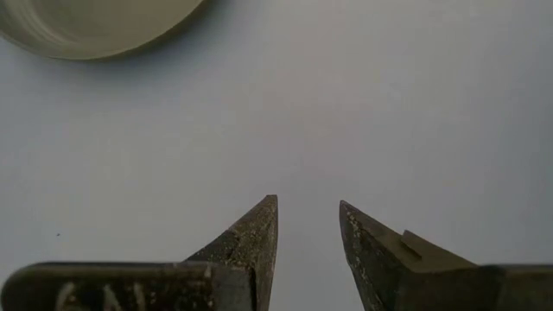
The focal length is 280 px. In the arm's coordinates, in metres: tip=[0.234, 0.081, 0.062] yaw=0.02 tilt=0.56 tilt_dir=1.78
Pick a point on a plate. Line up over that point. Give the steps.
Plate: pixel (67, 29)
Where the gripper would land: (307, 207)
Offset right in the image ~ -0.183 m
Offset up in the image ~ 0.135 m
Image right, in the arm's axes = (cos(yaw), sin(yaw)) = (cos(0.02), sin(0.02)) = (1.000, 0.020)
Image up, in the arm's axes = (-sin(yaw), cos(yaw)) = (-0.020, 1.000)
Move = offset right * image right + offset up * image up = -0.183 * (1.000, 0.020) + 0.135 * (-0.020, 1.000) = (-0.186, 0.131) m
Goal = tip + move = (0.234, 0.081) + (-0.186, 0.131) = (0.048, 0.212) m
Distance to move = sqrt((-0.186)**2 + 0.131**2) = 0.228 m
Lined up already (within 0.02 m)? 0.228 >= 0.02, so no
